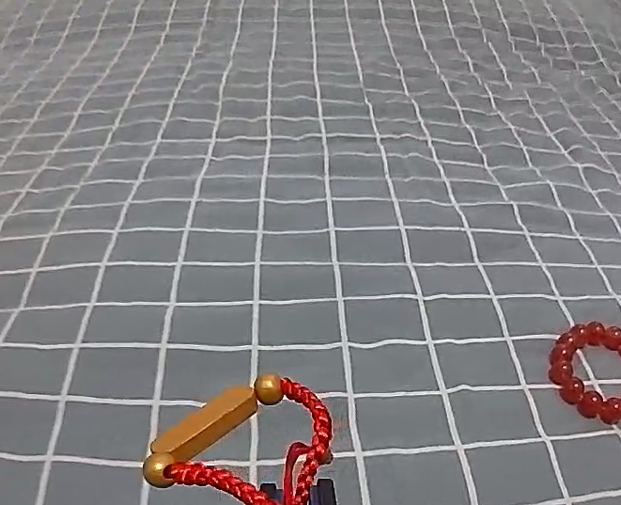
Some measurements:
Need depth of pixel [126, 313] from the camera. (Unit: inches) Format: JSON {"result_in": 12.7}
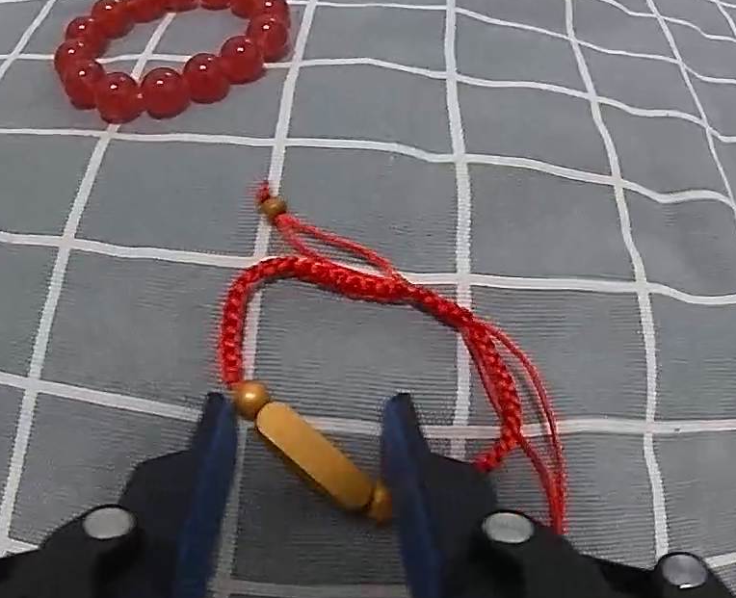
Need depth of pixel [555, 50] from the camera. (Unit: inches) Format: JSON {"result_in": 7.5}
